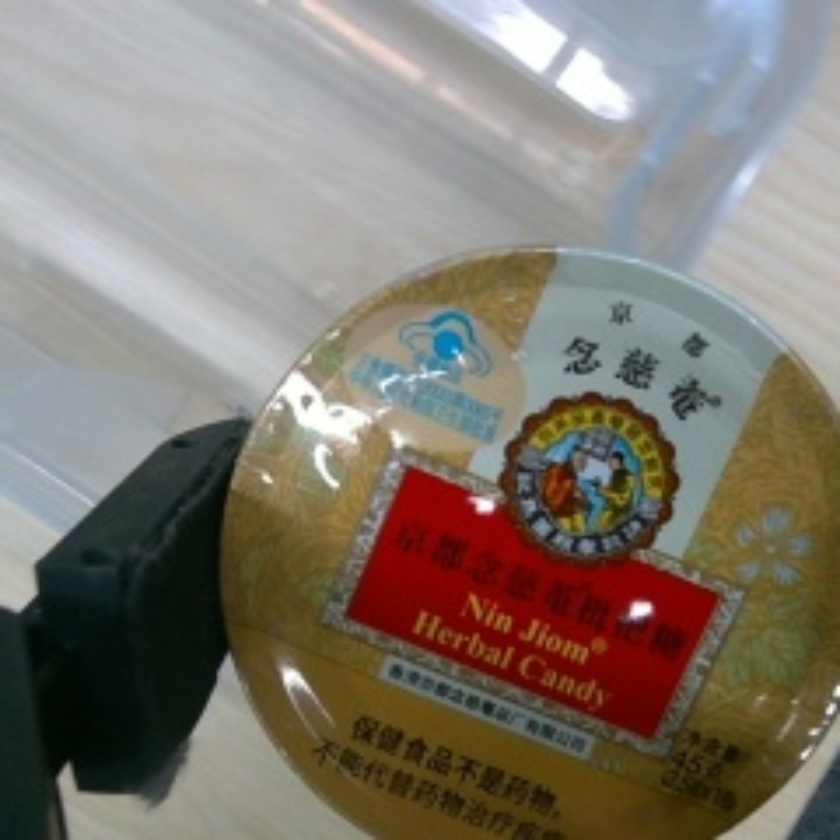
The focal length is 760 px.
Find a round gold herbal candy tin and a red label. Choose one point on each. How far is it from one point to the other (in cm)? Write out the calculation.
Round gold herbal candy tin: pixel (551, 526), depth ≈ 6.9 cm
Red label: pixel (582, 631), depth ≈ 7.0 cm
Gap in the image plane ≈ 1.0 cm
Depth gap = 7.0 − 6.9 = 0.1 cm
Distance = √(gap in the image plane² + depth gap²) = √(1.0² + 0.1²) = 1.0 cm
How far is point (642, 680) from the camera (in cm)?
7.0
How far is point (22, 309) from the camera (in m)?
0.247
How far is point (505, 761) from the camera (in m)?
0.071
